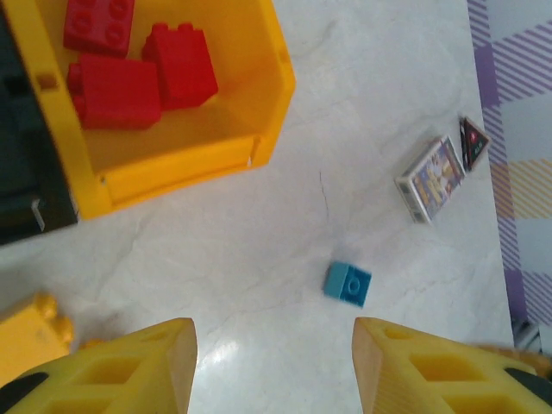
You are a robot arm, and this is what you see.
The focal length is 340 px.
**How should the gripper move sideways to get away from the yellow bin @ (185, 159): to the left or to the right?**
Right.

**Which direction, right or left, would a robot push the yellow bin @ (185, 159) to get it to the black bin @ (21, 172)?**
Left.

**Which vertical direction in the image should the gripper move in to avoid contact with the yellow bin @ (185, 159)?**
Down.

